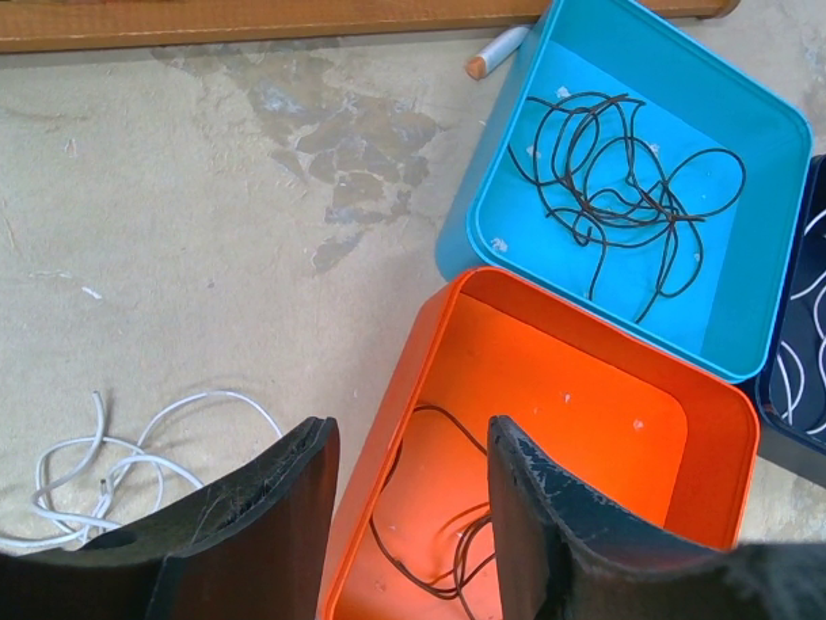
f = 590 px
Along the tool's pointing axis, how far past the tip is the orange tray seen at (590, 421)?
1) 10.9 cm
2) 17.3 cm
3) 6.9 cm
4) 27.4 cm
1)

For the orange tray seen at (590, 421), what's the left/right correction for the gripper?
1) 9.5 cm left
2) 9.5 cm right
2)

